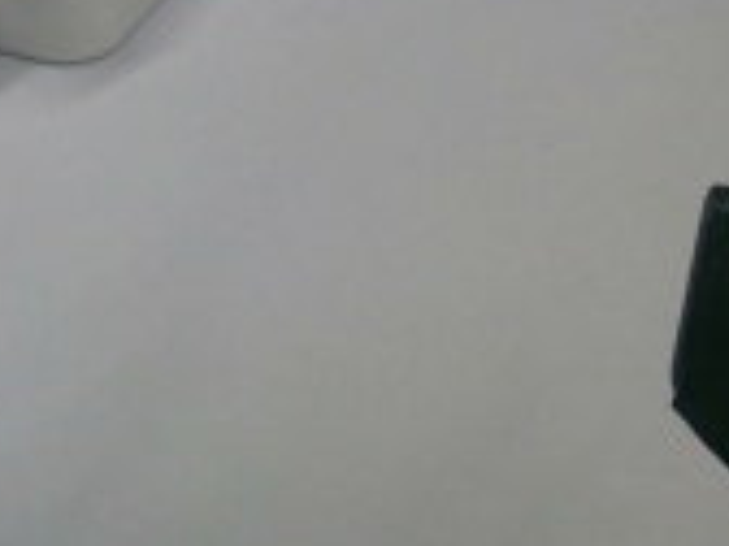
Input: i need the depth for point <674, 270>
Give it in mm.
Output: approximately 224 millimeters
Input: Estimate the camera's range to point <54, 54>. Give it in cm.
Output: approximately 26.1 centimeters
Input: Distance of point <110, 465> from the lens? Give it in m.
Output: approximately 0.180 meters
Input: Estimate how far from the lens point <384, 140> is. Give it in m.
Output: approximately 0.250 meters
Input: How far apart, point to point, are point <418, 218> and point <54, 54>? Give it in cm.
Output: approximately 11.6 centimeters
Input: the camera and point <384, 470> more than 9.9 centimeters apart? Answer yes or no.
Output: yes
